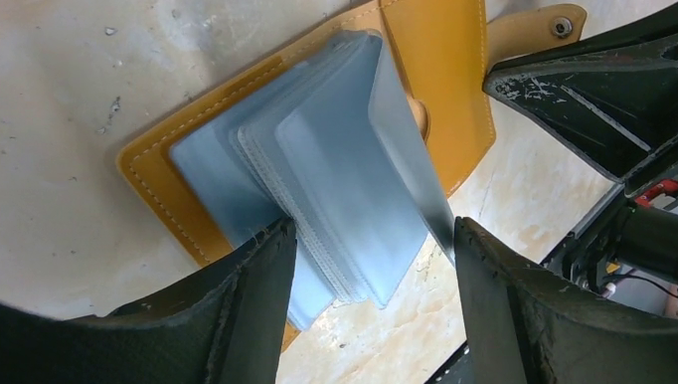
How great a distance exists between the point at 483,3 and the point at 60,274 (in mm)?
188

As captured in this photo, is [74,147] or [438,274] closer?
[74,147]

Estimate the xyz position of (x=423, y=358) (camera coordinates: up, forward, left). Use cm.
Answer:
(-10.3, 26.7, -5.3)

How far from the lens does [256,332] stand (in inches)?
4.13

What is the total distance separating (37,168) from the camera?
0.114m

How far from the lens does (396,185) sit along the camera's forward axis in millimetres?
162

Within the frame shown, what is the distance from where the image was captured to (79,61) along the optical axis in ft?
0.363

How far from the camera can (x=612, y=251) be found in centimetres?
38.8

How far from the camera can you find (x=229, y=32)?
13.0 cm

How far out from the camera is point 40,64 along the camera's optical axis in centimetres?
10.7

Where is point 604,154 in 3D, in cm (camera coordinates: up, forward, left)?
(1.8, 19.3, -12.7)

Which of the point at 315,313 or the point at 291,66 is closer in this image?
the point at 291,66

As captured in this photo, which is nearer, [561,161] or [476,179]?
[476,179]

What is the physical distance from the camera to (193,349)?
0.071 m

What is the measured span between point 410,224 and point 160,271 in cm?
9.0

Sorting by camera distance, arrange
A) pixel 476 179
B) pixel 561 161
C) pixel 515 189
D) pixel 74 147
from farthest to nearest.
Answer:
pixel 561 161 → pixel 515 189 → pixel 476 179 → pixel 74 147

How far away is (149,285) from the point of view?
5.62 inches

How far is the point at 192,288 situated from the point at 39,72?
0.066m

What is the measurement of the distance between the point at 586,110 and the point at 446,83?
67 millimetres

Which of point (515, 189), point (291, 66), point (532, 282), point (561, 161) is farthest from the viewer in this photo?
point (561, 161)

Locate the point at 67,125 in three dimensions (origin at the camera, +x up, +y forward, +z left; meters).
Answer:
(0.017, 0.114, 0.069)

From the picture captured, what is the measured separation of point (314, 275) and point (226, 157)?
5.6cm

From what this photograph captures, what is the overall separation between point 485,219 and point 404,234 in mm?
113
